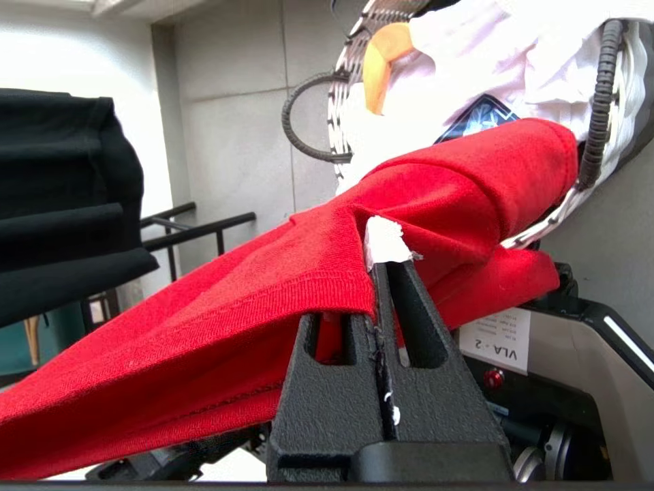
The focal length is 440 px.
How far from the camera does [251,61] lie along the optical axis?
4.233 feet

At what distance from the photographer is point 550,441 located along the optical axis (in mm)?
646

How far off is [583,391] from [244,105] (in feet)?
3.826

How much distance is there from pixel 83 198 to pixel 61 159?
0.068 metres

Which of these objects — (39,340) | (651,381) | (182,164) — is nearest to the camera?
(651,381)

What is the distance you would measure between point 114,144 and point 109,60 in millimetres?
867

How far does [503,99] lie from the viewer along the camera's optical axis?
46.3 cm

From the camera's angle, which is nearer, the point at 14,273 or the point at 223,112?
the point at 14,273

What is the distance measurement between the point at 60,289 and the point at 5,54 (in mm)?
995

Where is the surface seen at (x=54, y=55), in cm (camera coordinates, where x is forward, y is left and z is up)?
(130.6, 82.1, 57.2)

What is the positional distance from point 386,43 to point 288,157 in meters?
0.752

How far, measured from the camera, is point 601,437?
1.801ft

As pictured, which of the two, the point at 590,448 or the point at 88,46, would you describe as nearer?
the point at 590,448

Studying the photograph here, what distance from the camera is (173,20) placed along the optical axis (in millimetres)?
1463

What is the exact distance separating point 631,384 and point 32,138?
0.894 meters

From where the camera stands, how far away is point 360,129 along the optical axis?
60.8cm

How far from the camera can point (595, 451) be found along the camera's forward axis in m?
0.646

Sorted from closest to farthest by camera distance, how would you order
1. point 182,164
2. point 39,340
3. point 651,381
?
1. point 651,381
2. point 39,340
3. point 182,164

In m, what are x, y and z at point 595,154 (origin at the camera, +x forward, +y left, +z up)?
(0.372, -0.228, 0.077)

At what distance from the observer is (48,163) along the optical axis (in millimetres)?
669

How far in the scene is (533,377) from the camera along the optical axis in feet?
1.949

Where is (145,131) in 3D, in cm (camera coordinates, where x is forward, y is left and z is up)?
(153.0, 63.6, 39.8)
